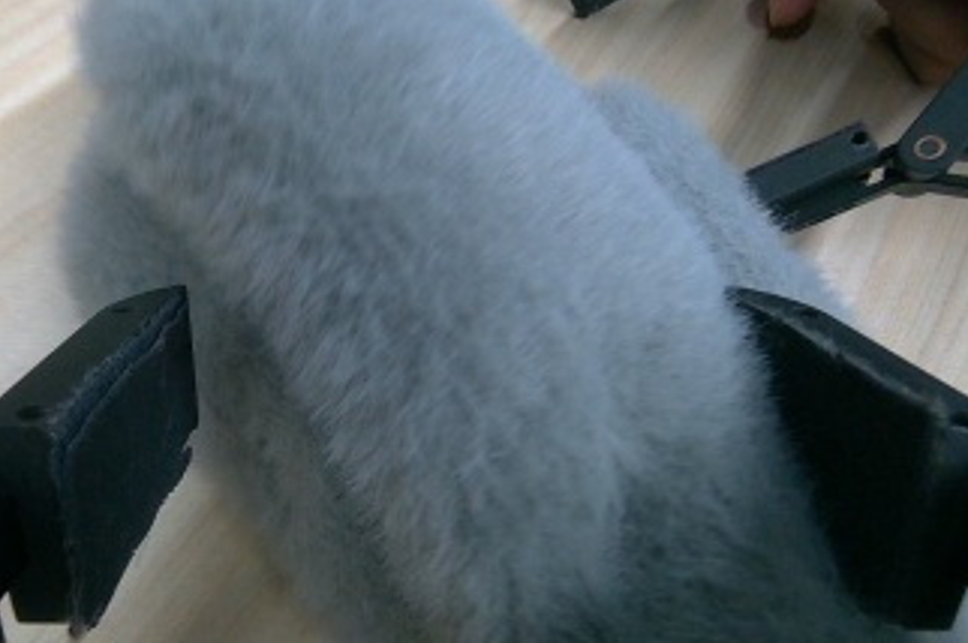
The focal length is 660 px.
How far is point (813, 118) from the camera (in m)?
0.192
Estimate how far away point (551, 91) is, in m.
0.094
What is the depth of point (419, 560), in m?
0.078
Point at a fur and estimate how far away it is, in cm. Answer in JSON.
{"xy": [458, 235], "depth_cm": 8.3}
